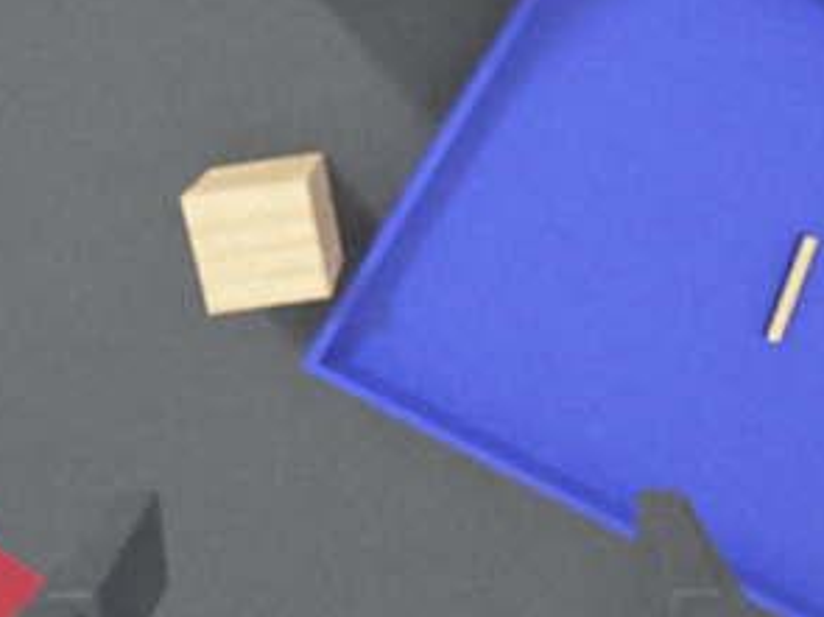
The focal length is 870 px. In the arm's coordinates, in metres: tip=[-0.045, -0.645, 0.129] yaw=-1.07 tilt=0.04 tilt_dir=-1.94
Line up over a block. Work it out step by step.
Block: pixel (263, 233)
Where the gripper would land: (420, 209)
Offset right in the image ≈ -0.045 m
Offset up in the image ≈ 0.004 m
Image right, in the arm's axes = (cos(yaw), sin(yaw)) = (cos(-1.07), sin(-1.07)) = (0.480, -0.877)
Image up, in the arm's axes = (-sin(yaw), cos(yaw)) = (0.877, 0.480)
Move = offset right * image right + offset up * image up = -0.045 * (0.480, -0.877) + 0.004 * (0.877, 0.480) = (-0.018, 0.041) m
Goal = tip + move = (-0.045, -0.645) + (-0.018, 0.041) = (-0.063, -0.604) m
Distance to move = sqrt((-0.018)^2 + 0.041^2) = 0.045 m
Lined up to begin with (within 0.02 m)? 0.045 >= 0.02, so no
